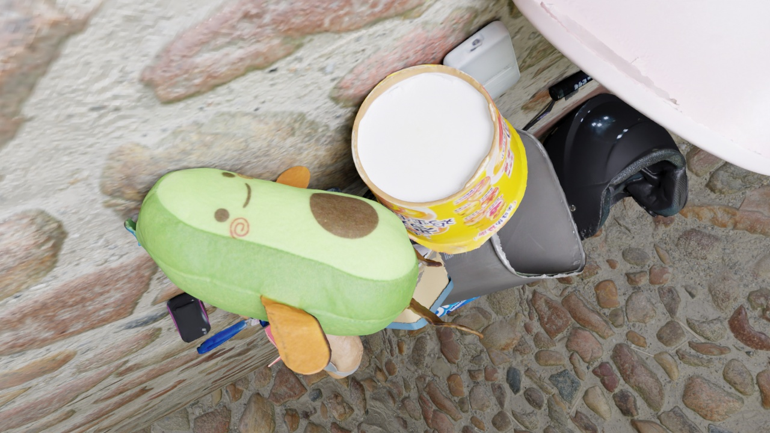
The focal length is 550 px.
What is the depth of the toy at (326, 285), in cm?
38.7
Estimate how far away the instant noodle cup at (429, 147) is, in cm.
44.2
